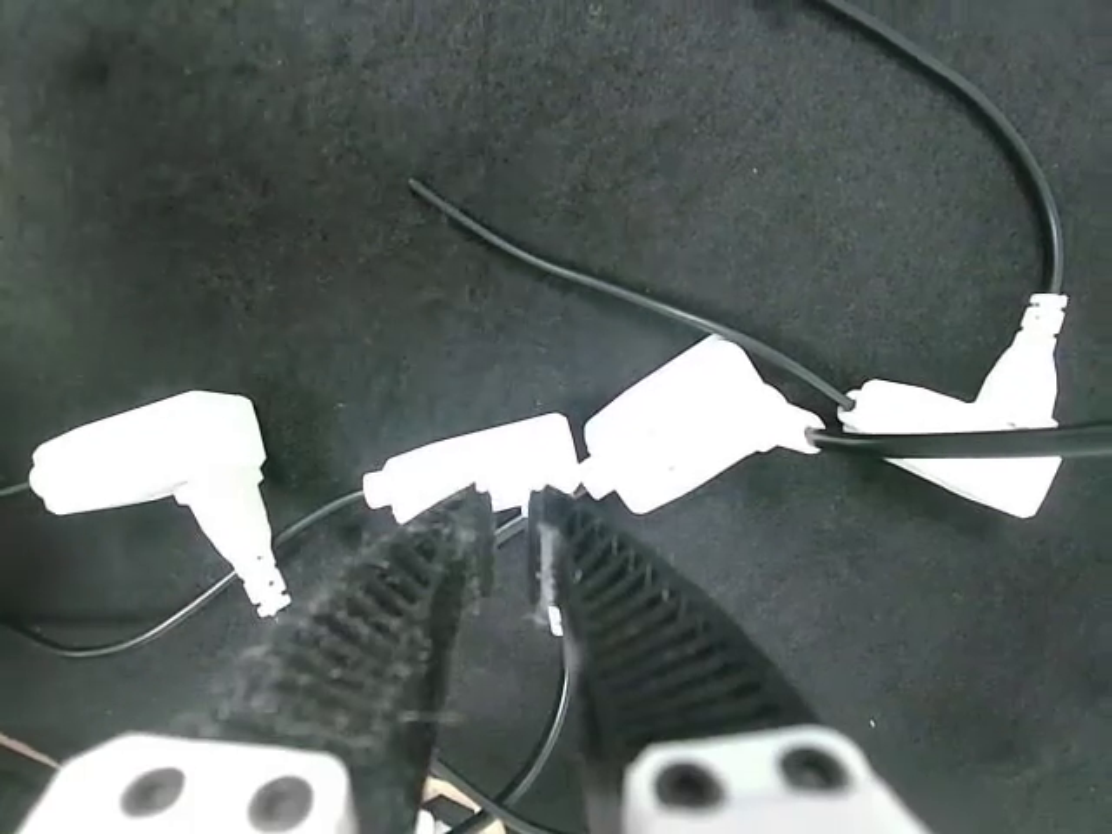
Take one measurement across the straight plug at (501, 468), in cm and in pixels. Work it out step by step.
Physical span ≈ 5.9 cm
Edges: (367, 501), (575, 450)
Apparent span = √((575 − 367)² + (501 − 450)²) = 214 px
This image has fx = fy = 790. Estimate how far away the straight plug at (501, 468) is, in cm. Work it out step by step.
Depth = focal length × physical span ÷ apparent span = 790 × 5.9 ÷ 214 = 21.8 cm
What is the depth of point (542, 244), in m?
0.215
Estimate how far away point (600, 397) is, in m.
0.226
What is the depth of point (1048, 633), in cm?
25.2
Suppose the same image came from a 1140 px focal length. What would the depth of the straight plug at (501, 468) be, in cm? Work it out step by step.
Depth = focal length × physical span ÷ apparent span = 1140 × 5.9 ÷ 214 = 31.4 cm
